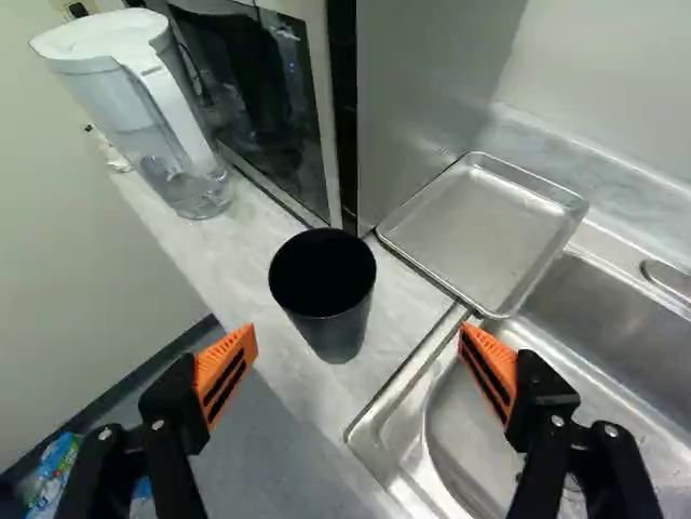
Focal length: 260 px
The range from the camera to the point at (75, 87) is 11 inches.
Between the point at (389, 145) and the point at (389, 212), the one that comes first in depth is the point at (389, 145).
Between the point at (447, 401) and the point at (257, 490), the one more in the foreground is the point at (447, 401).
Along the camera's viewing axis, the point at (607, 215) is 18 inches out.
